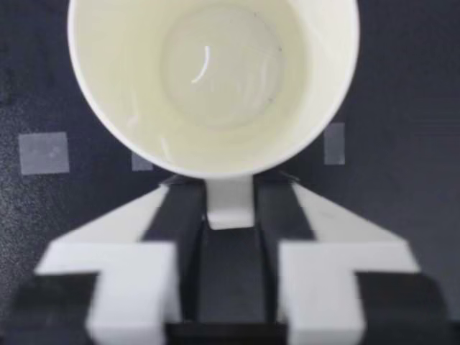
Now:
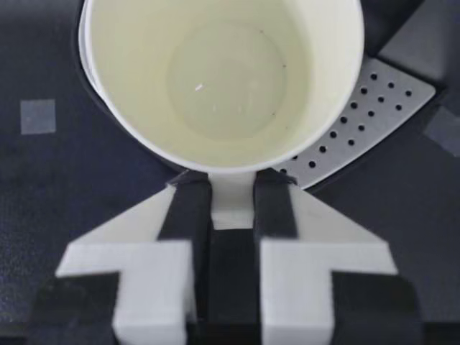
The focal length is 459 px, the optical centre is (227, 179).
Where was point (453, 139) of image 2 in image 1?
out of view
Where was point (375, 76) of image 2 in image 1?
out of view
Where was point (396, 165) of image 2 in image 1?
out of view
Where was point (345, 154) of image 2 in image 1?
out of view
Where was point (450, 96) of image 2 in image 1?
out of view
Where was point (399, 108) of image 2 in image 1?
out of view
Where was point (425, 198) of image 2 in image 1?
out of view
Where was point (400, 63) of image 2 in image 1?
out of view
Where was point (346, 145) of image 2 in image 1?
out of view
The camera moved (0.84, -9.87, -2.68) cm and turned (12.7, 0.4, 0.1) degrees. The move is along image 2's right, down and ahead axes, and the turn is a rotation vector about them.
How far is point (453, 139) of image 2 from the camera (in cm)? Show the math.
Same point in image 1: out of view, so can't triangulate
Depth by eye ≈ 25.3 cm
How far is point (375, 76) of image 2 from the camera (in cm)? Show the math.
Same point in image 1: out of view, so can't triangulate
Depth by eye ≈ 22.3 cm
